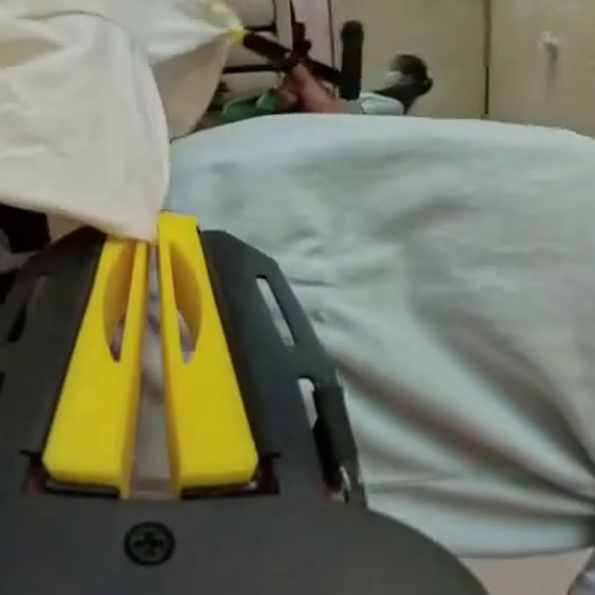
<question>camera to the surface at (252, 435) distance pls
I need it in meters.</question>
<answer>0.073 meters</answer>
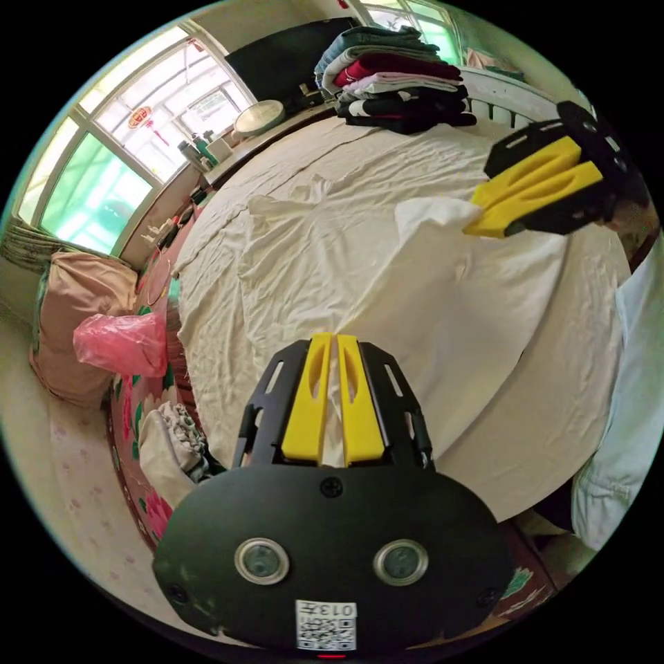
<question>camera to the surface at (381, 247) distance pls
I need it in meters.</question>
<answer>0.225 meters</answer>
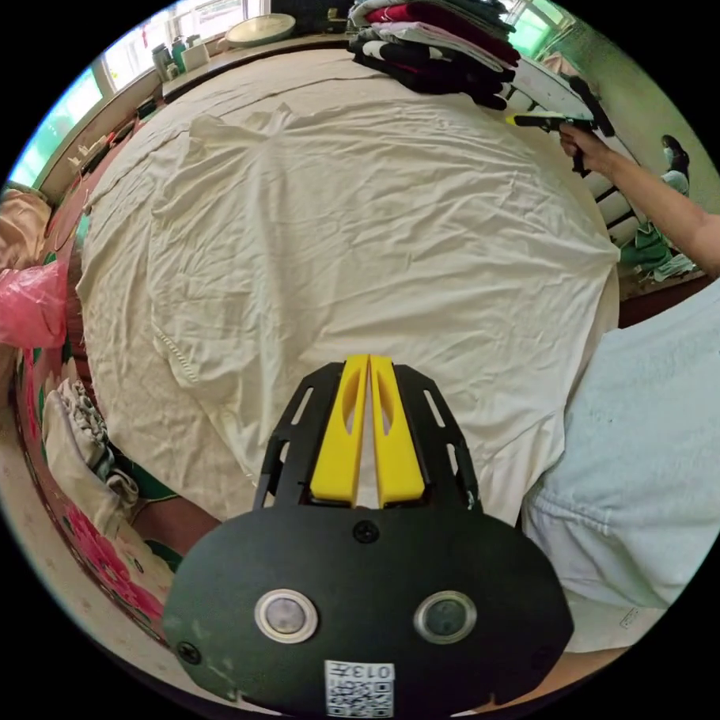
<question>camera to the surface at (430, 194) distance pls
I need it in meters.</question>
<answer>0.207 meters</answer>
